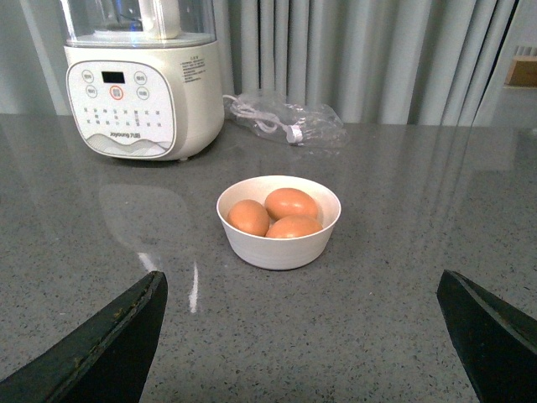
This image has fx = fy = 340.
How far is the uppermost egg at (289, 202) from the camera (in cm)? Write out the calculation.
Real size ~ 5.3 cm
Endpoints: (264, 203), (315, 202)
Apparent size = sqrt((315 - 264)**2 + (203 - 202)**2) = 51 px
Distance = focal length * real size / apparent size = 340 * 5.3 / 51 = 35.3 cm
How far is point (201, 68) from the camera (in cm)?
46.7
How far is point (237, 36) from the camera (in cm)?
65.1
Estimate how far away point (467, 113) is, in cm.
68.7
